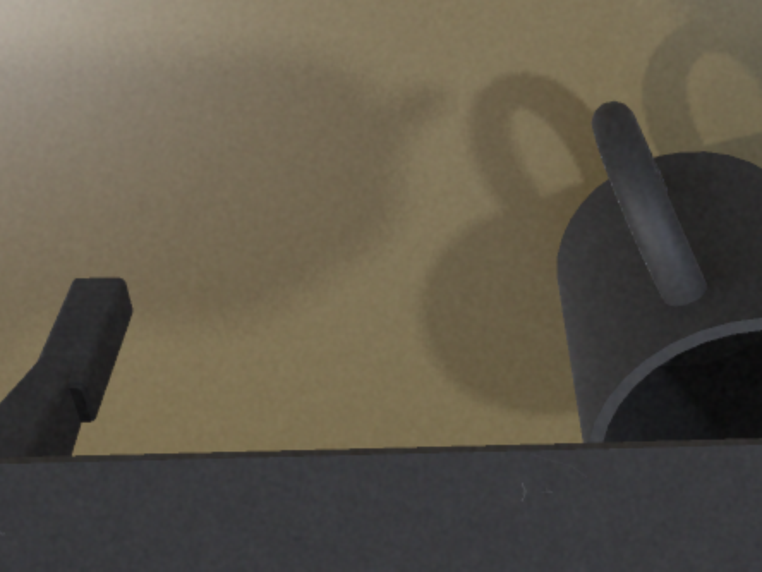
- Should you shift left or right to be lined up with the mug located at [694, 306]?
= right
- Tell me which way, left or right, the TCP should go for pixel [582, 152].
= right
- Find the distance between the mug located at [694, 306] and the camera. (Unit: centimeters) A rough figure will do. Just the number.
= 20
- How far should the end effector advance along its axis to be level with pixel [582, 152]? (Unit: centimeters) A rough figure will do. Just the number.
= 11
